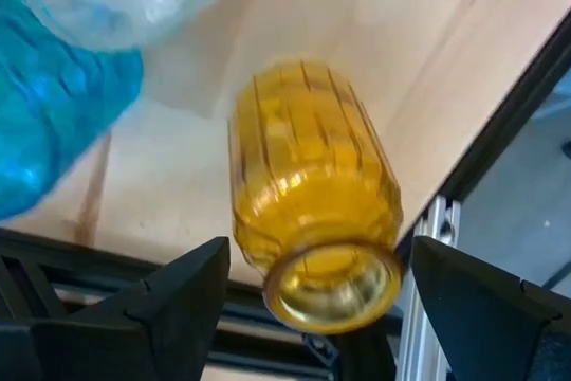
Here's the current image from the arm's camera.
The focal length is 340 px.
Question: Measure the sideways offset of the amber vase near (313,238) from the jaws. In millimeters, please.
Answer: Left by 5 millimetres

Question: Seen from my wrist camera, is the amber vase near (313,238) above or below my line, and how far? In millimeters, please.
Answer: Up by 14 millimetres

